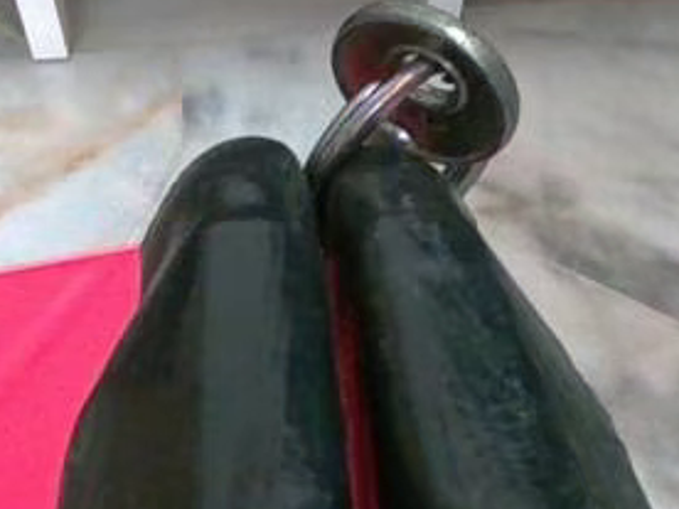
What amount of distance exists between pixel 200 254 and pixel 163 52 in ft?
3.15

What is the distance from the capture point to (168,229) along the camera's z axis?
0.08 metres

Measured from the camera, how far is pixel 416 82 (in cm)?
9.2

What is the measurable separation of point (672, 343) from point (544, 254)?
0.12 m

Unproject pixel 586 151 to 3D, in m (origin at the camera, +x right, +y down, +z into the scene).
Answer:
(0.225, -0.096, 0.922)

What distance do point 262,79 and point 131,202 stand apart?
0.19m

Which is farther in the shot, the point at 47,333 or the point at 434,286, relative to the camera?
the point at 47,333

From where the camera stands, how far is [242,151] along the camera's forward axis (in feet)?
0.27

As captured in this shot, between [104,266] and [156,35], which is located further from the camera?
[156,35]

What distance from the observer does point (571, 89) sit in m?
0.96

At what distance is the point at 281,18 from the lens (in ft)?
3.33

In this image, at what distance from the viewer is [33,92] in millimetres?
954

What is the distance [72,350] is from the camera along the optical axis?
0.958ft

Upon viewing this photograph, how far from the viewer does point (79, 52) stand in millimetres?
986

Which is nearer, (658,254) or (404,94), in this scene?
(404,94)

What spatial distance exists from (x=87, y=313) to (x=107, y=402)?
0.801ft

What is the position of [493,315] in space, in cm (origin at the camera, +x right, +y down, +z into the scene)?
(1.0, 0.4, 6.7)

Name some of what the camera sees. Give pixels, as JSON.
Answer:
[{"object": "key ring", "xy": [421, 74]}]
